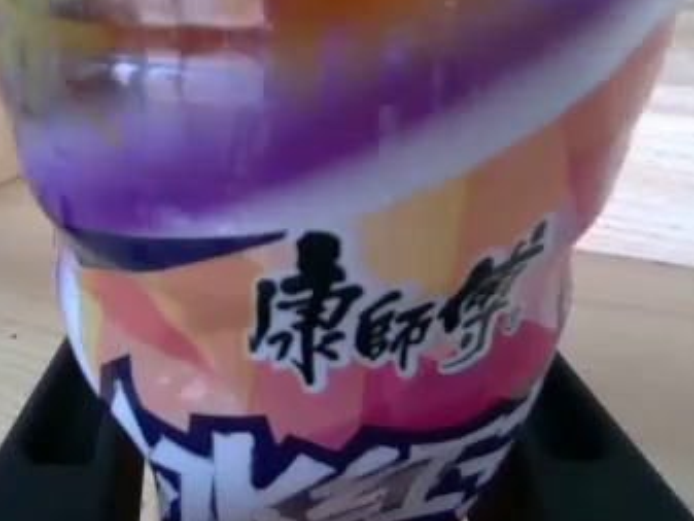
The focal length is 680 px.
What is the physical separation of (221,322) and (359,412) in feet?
0.057

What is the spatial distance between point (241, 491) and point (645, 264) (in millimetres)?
288

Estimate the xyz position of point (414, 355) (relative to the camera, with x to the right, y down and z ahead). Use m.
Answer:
(0.006, 0.009, 0.066)

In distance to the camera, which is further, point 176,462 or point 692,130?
point 692,130

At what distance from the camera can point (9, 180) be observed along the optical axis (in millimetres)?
454

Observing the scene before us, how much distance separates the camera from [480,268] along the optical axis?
63mm

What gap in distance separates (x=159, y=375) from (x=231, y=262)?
0.018 metres

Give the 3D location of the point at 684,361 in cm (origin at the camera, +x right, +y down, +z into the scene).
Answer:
(12.2, 3.8, 26.5)

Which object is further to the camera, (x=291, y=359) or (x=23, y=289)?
(x=23, y=289)

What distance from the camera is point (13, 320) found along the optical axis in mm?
289

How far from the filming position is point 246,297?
0.060 metres

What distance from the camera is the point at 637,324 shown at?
284 millimetres

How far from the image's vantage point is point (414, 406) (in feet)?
0.229

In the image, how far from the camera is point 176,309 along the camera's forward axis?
2.42 inches

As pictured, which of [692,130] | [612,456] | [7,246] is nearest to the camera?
[612,456]

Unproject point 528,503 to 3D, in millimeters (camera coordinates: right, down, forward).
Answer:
(21, 29, 83)

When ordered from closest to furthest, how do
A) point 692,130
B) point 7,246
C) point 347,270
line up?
point 347,270 → point 692,130 → point 7,246

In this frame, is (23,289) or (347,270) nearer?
(347,270)

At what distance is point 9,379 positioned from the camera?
25.1 centimetres

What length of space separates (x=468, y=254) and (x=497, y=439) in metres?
0.028

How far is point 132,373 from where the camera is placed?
2.65 inches

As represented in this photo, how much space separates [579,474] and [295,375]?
0.041 metres
